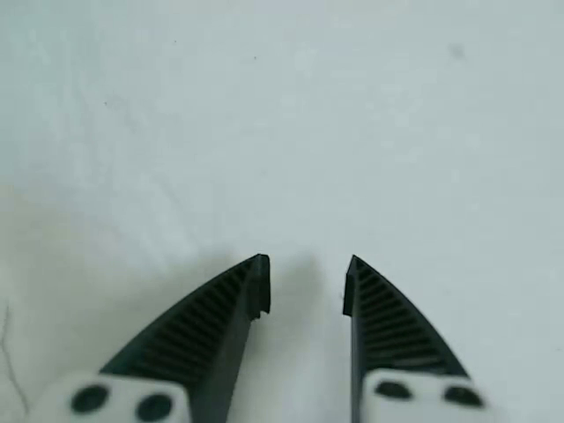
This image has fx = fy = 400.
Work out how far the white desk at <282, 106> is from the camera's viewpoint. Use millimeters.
150 mm
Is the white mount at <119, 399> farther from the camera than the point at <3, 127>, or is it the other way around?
the point at <3, 127>
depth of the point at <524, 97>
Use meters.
0.149 m
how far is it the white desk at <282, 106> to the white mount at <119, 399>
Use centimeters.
11.1 cm
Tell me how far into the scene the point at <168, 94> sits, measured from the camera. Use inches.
6.0 in
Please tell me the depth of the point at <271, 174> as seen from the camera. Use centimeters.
14.7 cm
